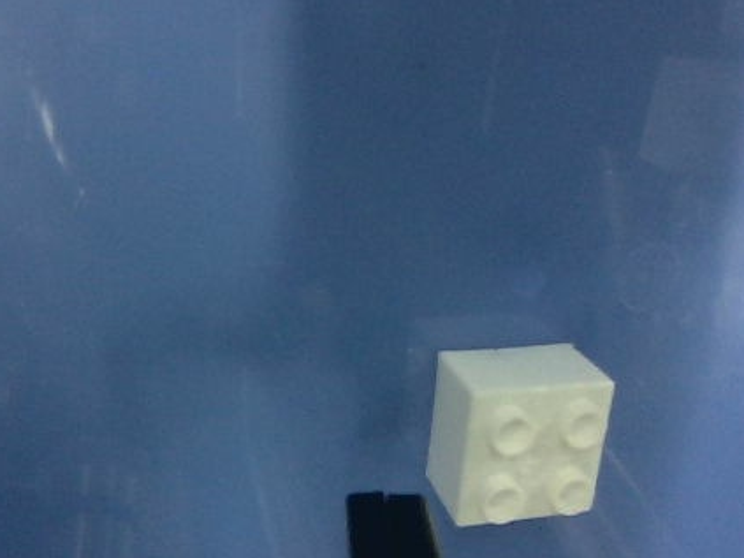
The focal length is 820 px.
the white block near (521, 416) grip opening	37 millimeters
